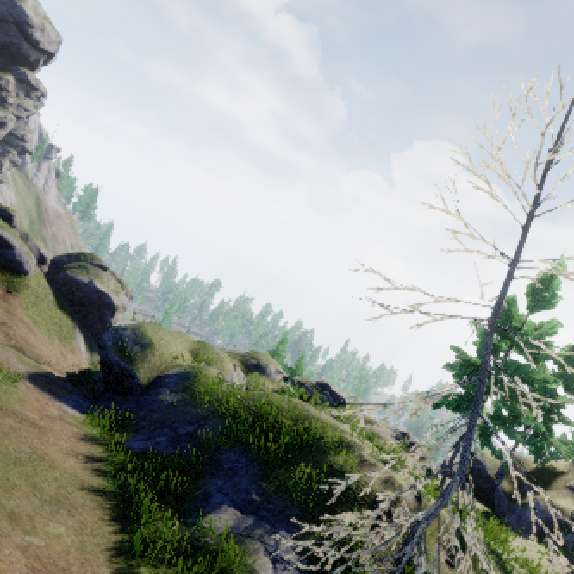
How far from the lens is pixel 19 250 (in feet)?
103

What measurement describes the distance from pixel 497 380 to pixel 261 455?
16.8 metres

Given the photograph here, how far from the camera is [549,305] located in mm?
26937

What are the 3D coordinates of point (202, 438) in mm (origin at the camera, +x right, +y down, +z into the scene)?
(-2343, 4096, 14783)

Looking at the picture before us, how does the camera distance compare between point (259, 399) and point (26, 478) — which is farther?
point (259, 399)

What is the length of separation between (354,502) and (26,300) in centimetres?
2518

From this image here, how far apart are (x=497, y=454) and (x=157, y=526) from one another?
64.1 feet

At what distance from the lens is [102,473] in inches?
498

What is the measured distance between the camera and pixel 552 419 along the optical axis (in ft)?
106

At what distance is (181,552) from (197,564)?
543 millimetres

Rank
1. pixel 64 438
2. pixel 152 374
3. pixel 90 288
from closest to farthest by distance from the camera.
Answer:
1. pixel 64 438
2. pixel 152 374
3. pixel 90 288

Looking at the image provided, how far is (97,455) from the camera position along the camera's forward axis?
13.6 meters

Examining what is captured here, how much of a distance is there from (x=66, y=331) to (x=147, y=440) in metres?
21.0

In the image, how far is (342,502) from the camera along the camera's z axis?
12.3 metres

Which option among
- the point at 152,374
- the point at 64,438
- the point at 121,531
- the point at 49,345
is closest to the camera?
the point at 121,531

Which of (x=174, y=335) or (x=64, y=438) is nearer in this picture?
(x=64, y=438)

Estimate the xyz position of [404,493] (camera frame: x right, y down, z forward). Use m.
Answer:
(1.37, 2.48, 6.78)

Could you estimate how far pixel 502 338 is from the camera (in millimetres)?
26640

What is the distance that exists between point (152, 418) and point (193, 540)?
21.1 ft

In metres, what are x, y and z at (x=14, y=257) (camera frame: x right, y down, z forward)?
(-16.03, -1.70, 31.03)

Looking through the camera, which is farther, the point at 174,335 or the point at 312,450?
the point at 174,335

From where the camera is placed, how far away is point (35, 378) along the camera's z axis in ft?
61.2

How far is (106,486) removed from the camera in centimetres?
1180
